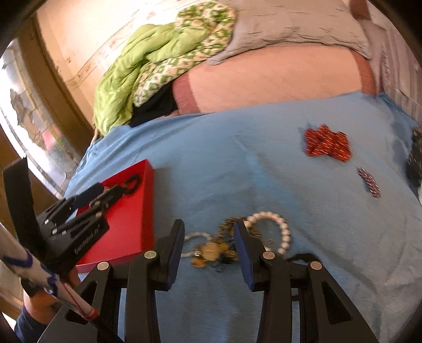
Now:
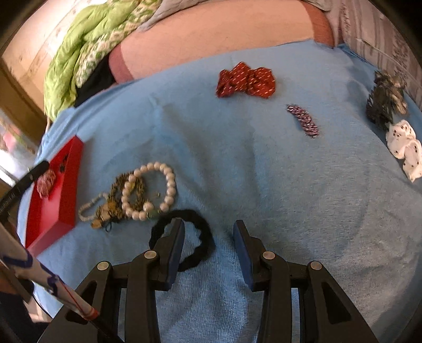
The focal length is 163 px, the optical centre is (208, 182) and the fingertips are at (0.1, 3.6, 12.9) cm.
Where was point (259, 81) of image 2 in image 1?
[341, 146]
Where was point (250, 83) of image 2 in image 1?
[335, 147]
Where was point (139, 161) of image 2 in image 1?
[247, 207]
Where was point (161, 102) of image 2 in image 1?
[252, 148]
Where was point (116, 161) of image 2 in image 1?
[215, 201]
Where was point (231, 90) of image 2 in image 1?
[321, 153]
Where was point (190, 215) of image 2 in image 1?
[307, 258]
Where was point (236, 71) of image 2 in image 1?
[323, 135]
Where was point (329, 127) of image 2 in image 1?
[386, 189]
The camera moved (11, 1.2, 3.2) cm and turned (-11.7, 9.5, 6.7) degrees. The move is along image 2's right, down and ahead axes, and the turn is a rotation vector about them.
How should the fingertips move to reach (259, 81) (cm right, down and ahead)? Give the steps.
Same point in image 1: (341, 146)
Lens distortion: too large to triangulate
Estimated depth: about 18.3 cm
Right of the camera: about 7.0 cm
Down from the camera: about -13.8 cm
From the fingertips = (right, down, depth) - fingertips = (7.0, -13.8, 18.3) - (0.1, 3.6, 12.9) = (6.9, -17.4, 5.4) cm
Between the fingers? no
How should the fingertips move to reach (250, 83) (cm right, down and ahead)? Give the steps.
Same point in image 1: (335, 147)
Lens distortion: too large to triangulate
Estimated depth: about 18.3 cm
Right of the camera: about 5.7 cm
Down from the camera: about -13.3 cm
From the fingertips = (right, down, depth) - fingertips = (5.7, -13.3, 18.3) - (0.1, 3.6, 12.9) = (5.6, -16.9, 5.4) cm
Between the fingers? no
